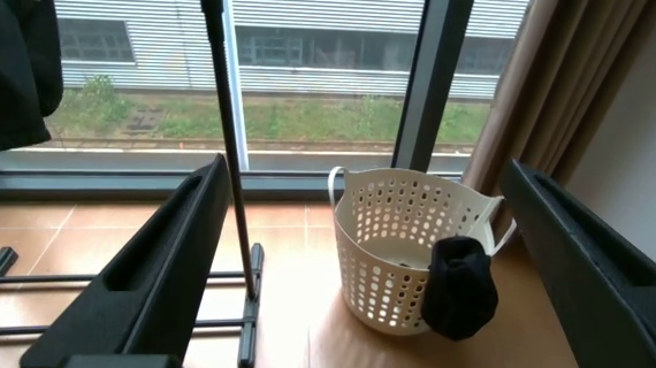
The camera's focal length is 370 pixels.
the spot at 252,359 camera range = 90 cm.
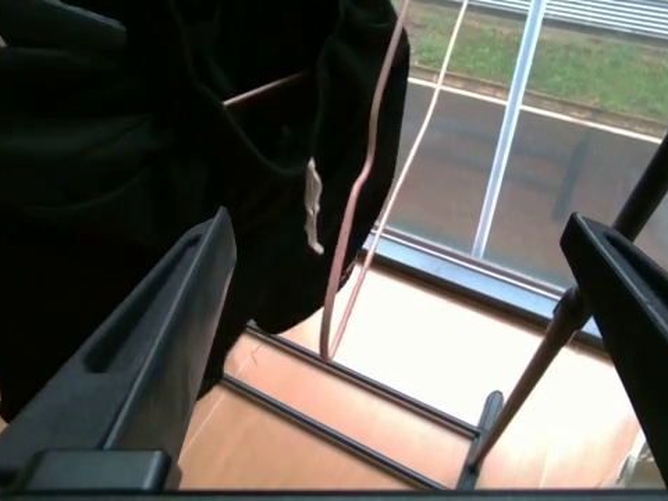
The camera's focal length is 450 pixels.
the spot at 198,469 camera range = 117 cm.
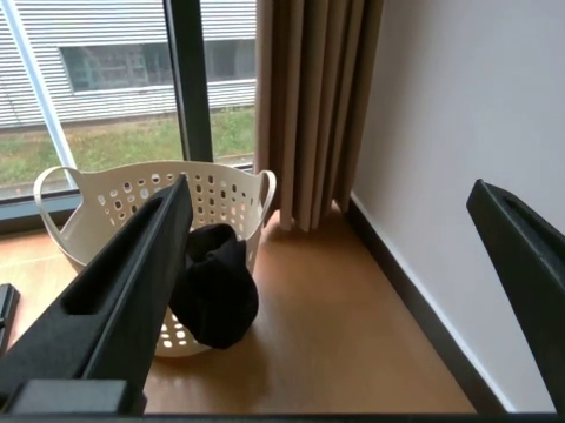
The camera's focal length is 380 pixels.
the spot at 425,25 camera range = 75 cm.
